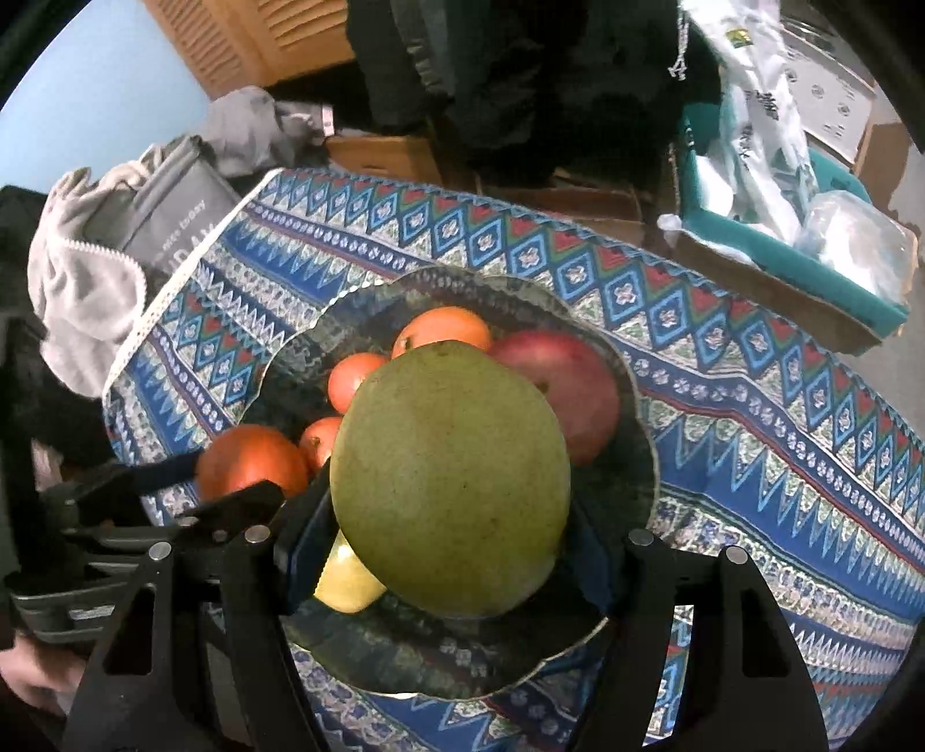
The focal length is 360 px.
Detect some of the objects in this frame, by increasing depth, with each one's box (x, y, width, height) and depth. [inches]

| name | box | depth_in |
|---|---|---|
| red apple | [489, 330, 131, 136] | 5.5 |
| dark glass bowl | [243, 267, 415, 433] | 6.7 |

